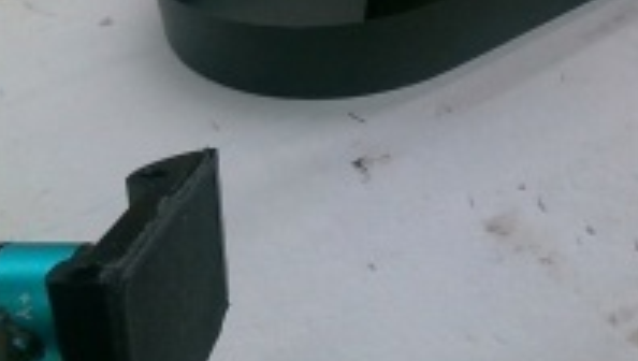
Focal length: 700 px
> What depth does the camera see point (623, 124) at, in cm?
Somewhere near 22.6 centimetres.
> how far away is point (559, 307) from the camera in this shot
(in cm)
Depth: 17.5 centimetres.
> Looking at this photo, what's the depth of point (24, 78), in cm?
29.0 centimetres, roughly.
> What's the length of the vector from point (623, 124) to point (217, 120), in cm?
Just about 14.0 centimetres.
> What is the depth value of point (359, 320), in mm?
Roughly 180 millimetres from the viewpoint.
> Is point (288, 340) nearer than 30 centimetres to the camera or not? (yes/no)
Yes
